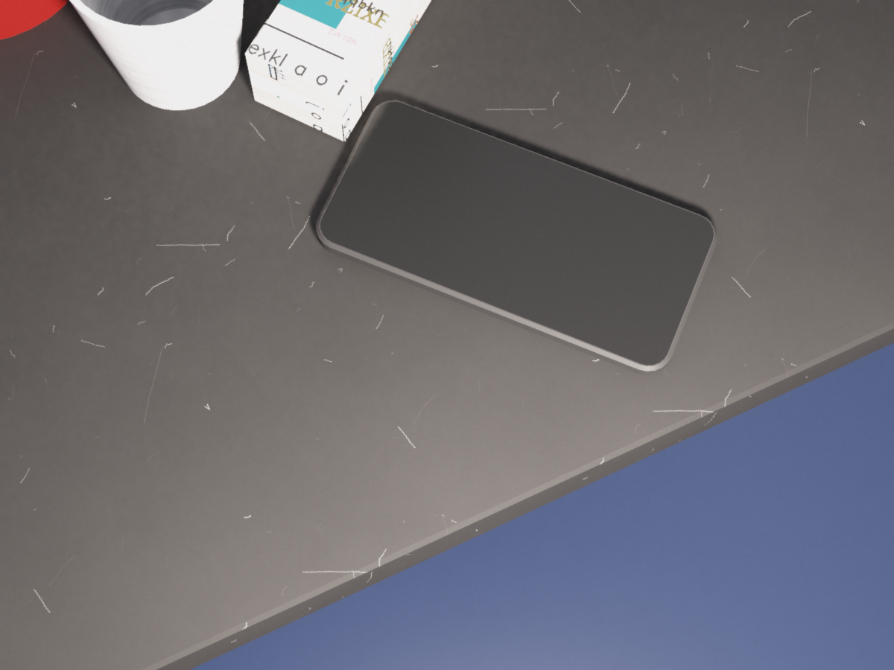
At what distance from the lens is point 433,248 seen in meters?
0.638

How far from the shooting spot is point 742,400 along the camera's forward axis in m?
0.628

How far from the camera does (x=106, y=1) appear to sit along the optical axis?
651 mm

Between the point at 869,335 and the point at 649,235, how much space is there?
10.1 centimetres

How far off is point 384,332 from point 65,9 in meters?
0.217

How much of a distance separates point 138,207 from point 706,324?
24.8cm

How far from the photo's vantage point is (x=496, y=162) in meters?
0.653

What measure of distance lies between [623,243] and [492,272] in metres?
0.057

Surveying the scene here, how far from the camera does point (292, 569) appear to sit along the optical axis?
594mm

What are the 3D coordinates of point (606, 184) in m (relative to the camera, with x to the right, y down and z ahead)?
(0.069, -0.065, 0.650)

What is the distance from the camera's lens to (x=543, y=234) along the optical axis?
0.640m

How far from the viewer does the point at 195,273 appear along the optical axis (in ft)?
2.103

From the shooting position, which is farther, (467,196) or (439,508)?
(467,196)

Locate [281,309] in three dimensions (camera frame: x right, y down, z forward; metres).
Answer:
(-0.070, -0.011, 0.635)

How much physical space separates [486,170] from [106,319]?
17.4 centimetres

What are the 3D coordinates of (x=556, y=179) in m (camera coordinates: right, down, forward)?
(0.047, -0.067, 0.650)

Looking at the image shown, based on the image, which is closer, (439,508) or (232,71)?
(439,508)

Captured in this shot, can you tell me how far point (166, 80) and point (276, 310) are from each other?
0.108 metres

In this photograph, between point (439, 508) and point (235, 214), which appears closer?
point (439, 508)

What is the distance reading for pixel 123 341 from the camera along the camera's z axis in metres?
0.629

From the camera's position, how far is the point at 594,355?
626mm
